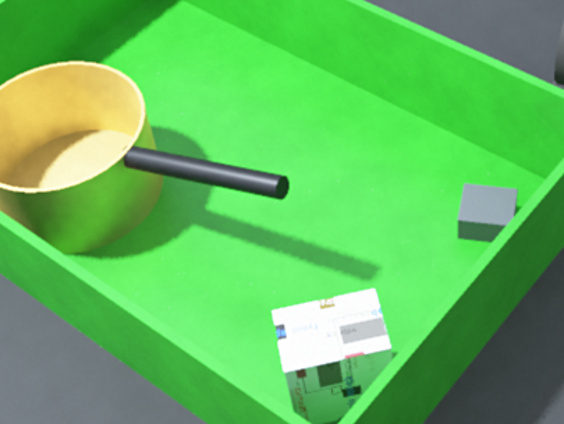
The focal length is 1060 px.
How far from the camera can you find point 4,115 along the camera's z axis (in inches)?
42.49

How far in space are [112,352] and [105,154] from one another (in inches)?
9.63

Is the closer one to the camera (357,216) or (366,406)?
(366,406)

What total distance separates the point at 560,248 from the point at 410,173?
6.71 inches

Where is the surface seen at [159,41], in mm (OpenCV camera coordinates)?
(-140, -195, 1226)

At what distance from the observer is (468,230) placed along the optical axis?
0.979m

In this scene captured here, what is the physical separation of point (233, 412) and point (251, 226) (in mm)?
245

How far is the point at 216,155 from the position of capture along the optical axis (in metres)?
1.100

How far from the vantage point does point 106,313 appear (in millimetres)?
886

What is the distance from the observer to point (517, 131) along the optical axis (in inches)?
39.62

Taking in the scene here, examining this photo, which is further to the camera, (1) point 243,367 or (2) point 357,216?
(2) point 357,216

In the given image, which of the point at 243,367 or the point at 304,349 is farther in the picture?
the point at 243,367

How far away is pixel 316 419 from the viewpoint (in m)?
0.880

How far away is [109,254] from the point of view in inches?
40.69

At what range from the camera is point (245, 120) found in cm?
112.7

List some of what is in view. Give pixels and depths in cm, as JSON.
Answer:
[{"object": "box", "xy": [332, 353], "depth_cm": 82.1}, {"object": "pot", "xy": [73, 144], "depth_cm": 113.0}, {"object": "block", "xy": [485, 211], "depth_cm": 97.3}]

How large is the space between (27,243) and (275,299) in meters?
0.224

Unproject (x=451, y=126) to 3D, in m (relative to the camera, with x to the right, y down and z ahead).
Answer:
(0.173, -0.087, 1.072)
